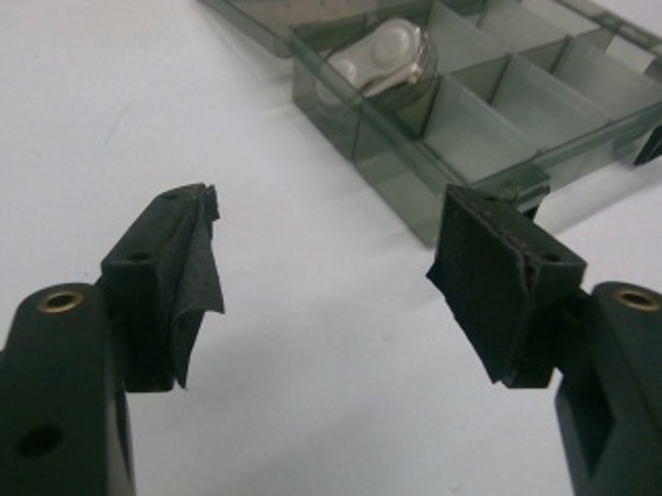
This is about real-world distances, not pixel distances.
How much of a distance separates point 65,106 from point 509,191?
22.7 cm

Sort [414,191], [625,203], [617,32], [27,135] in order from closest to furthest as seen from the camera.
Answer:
[414,191], [27,135], [625,203], [617,32]

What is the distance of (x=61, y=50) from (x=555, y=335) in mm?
305

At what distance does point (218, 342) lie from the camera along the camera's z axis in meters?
0.16

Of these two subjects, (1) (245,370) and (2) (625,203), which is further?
(2) (625,203)

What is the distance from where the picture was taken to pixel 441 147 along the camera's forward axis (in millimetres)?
238

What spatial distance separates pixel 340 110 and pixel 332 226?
58 millimetres

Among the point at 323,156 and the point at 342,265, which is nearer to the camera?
the point at 342,265

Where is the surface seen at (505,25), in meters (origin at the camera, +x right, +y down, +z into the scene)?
(0.108, -0.139, 0.286)

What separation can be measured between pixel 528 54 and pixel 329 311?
0.18 m

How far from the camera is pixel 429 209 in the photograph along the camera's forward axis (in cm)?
19.1

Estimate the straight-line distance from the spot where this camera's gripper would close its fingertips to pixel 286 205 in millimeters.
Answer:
105

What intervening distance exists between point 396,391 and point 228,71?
211 mm

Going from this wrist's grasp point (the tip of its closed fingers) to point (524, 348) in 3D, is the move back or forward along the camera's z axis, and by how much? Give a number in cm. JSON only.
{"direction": "back", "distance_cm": 2.4}

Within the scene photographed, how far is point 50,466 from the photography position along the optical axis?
45 millimetres

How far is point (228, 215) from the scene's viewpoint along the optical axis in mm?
202

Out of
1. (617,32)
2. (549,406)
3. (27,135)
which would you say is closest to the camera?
(549,406)

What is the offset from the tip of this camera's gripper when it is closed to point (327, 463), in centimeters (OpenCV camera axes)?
(0.1, 7.4, 3.7)

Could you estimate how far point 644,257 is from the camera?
220 mm

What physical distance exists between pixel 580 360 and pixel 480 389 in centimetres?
9.8

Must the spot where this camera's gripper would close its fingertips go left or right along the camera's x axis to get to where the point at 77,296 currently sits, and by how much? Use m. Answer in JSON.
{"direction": "left", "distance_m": 0.039}

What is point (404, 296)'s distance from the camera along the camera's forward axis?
7.39 inches

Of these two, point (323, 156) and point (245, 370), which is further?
point (323, 156)

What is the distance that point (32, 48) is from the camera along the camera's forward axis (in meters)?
0.26

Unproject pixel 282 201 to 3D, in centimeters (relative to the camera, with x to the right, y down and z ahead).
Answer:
(-2.3, -2.2, 21.1)

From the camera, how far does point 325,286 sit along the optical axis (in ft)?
0.61

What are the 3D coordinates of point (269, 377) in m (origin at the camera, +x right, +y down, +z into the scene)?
(-0.022, 0.046, 0.159)
